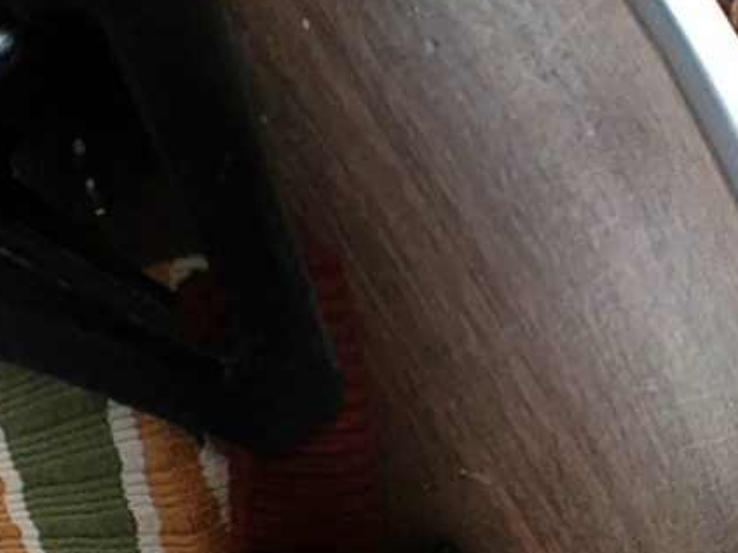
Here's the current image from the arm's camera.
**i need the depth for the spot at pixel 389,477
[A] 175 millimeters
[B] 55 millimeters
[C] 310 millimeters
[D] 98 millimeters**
D

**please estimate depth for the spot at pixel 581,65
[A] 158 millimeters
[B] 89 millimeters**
B

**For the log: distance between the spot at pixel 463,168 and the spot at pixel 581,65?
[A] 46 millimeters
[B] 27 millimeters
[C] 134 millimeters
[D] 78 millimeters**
B

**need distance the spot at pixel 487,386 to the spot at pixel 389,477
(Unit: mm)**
23 millimeters.

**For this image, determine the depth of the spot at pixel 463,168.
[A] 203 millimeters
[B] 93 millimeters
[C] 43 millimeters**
B

